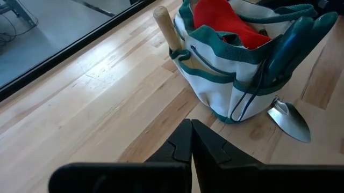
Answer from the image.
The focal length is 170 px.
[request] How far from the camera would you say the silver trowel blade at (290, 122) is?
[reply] Somewhere near 28.1 centimeters.
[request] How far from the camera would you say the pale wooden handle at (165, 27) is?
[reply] Somewhere near 20.2 centimeters.
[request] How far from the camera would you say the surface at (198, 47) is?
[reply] Somewhere near 21.6 centimeters.
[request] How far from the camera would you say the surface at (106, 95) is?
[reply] Somewhere near 36.4 centimeters.
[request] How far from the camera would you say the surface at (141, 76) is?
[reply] Somewhere near 38.6 centimeters.
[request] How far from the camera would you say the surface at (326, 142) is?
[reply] Somewhere near 25.8 centimeters.
